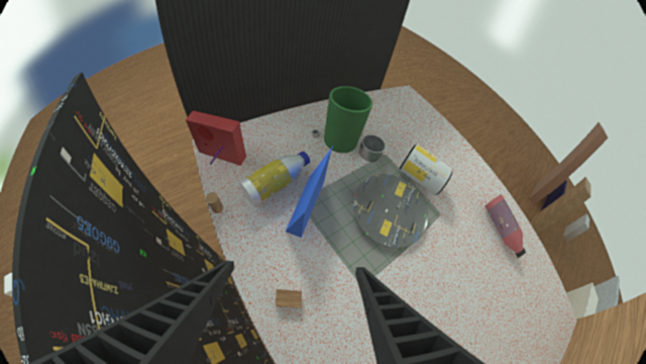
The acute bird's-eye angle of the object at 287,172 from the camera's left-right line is 43 degrees.
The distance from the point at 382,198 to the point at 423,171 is 4.3 in.
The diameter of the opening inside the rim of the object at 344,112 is 3.3 in.
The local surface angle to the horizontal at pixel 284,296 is 0 degrees.
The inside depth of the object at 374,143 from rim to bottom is 1.4 in.
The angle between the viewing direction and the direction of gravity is 34 degrees.
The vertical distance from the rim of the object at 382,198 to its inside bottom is 0.4 in.
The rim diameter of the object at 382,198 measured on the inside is 6.6 in.
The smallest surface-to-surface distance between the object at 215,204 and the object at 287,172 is 1.9 in.
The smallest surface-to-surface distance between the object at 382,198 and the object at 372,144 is 1.6 in.
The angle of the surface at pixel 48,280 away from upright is 0 degrees.
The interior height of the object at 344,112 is 4.8 in.
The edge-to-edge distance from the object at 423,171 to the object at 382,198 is 0.5 in.
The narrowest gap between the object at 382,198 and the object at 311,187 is 2.7 in.
